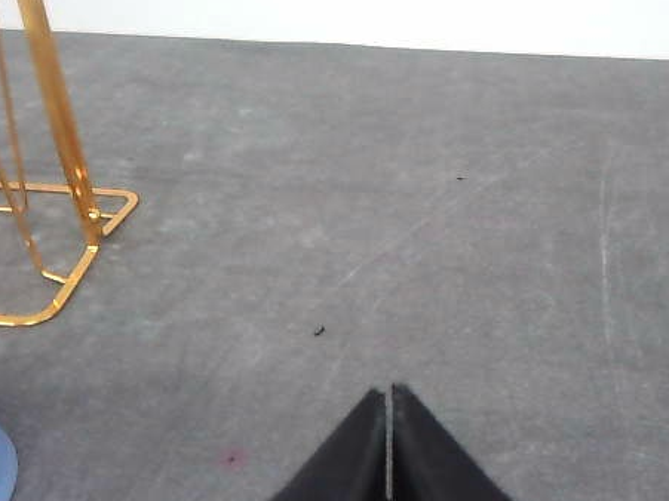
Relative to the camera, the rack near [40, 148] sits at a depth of 48.3 cm.
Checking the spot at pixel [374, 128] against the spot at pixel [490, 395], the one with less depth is the spot at pixel [490, 395].
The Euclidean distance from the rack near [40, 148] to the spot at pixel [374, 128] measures 23.6 cm.
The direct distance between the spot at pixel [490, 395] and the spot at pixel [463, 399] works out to 1.2 cm.
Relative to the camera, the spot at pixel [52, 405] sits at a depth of 27.9 cm.
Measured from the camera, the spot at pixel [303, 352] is 30.4 cm away.
